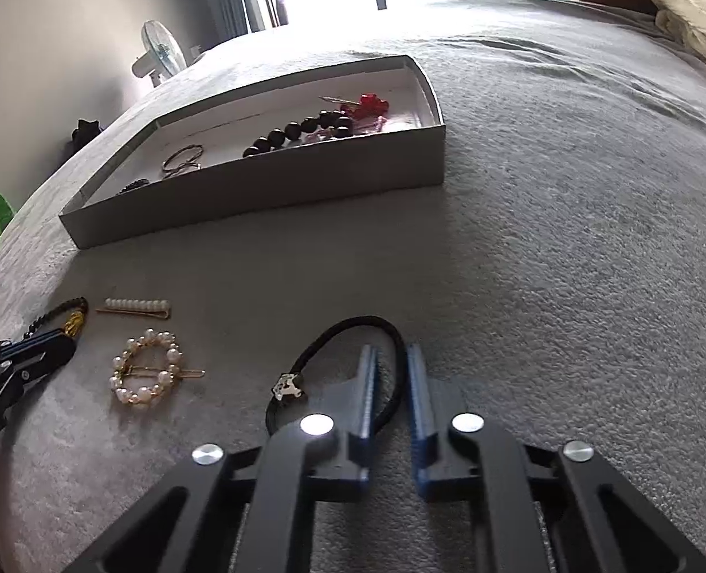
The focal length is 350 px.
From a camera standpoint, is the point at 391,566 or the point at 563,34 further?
the point at 563,34

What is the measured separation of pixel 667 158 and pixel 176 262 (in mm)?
350

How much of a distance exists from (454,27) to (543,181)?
54.8 centimetres

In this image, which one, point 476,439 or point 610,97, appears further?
point 610,97

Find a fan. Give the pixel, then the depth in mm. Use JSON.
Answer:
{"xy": [161, 51], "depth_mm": 1310}

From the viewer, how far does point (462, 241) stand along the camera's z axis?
0.156 m

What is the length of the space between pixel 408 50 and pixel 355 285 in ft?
1.436

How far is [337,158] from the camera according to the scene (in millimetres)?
175

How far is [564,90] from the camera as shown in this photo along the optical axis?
26.0cm

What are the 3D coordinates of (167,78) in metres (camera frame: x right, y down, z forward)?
(-1.001, -1.056, 1.412)

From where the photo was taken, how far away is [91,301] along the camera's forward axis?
7.18 inches

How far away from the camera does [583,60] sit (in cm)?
33.8

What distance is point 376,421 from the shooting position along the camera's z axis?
0.355 feet

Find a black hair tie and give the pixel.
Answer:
(356,333)

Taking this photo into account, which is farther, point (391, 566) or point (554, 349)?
point (554, 349)

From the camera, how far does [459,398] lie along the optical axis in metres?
0.092

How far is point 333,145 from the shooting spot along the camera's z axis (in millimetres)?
169

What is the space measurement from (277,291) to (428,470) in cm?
11.1

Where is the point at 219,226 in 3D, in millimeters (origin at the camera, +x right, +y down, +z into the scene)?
(-82, -36, 203)
